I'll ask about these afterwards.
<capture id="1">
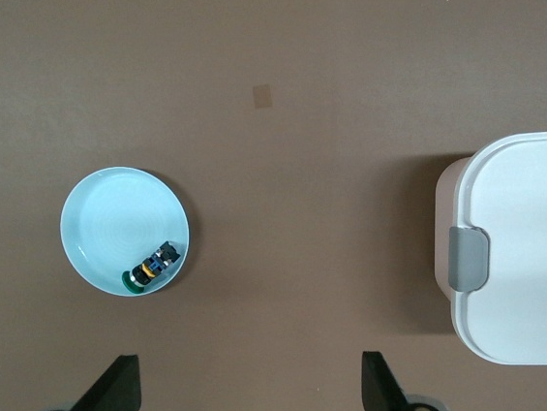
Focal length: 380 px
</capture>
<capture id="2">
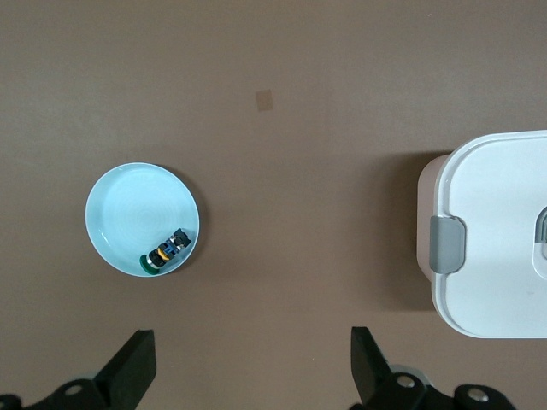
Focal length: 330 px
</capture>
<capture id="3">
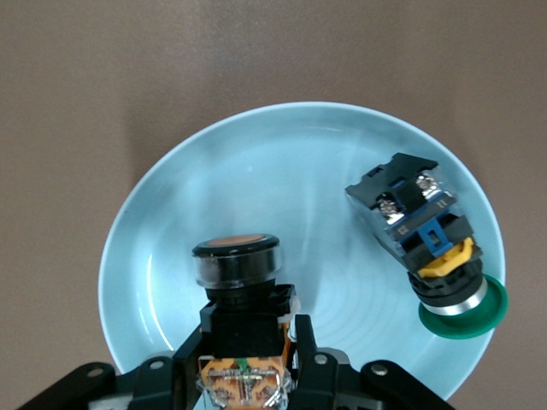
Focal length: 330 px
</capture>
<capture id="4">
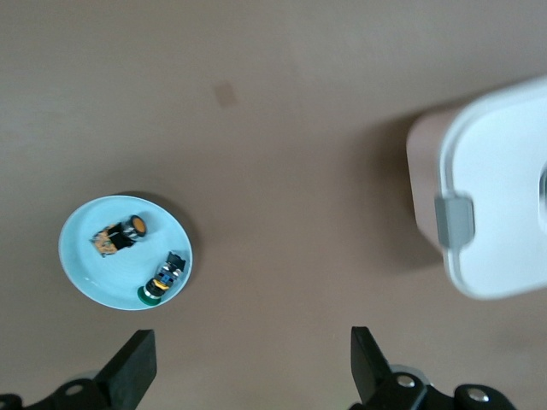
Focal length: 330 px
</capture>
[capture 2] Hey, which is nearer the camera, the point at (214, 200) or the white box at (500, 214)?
white box at (500, 214)

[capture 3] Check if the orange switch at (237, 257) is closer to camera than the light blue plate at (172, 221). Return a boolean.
True

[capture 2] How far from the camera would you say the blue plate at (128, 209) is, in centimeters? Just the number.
54.1

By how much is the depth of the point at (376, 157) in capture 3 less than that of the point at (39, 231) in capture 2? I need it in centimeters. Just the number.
41.1

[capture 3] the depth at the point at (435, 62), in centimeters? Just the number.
14.0

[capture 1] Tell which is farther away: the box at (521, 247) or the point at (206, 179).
point at (206, 179)

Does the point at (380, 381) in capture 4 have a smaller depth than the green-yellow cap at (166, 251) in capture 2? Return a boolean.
True

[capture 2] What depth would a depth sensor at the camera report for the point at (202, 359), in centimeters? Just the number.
57.8

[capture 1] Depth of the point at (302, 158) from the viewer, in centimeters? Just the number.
51.1

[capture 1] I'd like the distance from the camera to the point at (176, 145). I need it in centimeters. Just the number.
52.2

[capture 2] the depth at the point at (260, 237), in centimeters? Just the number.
53.3

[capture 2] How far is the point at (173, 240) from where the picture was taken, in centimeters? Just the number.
50.9

